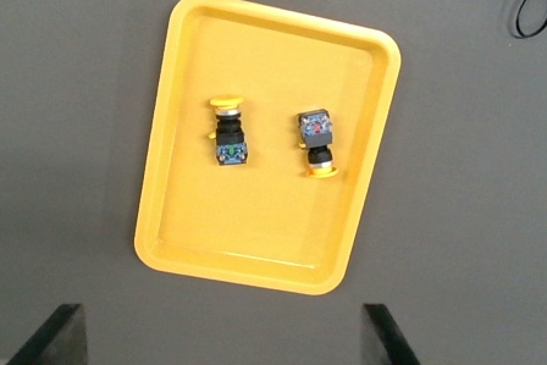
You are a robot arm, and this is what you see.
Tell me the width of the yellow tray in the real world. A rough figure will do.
roughly 266 mm
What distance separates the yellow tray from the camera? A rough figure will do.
roughly 576 mm
